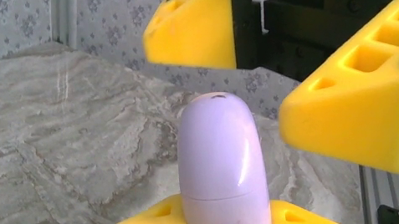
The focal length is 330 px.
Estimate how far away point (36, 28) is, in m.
0.732
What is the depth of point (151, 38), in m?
0.165
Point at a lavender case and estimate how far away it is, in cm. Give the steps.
Pixel: (223, 189)
Edge pixels: (180, 193), (266, 180)
Apparent span = √((266 - 180)² + (193 - 180)²) = 87 px
True span ≈ 1.9 cm
Distance = focal length · true span / apparent span = 330 · 1.9 / 87 = 7.2 cm
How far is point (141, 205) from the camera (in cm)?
40.8
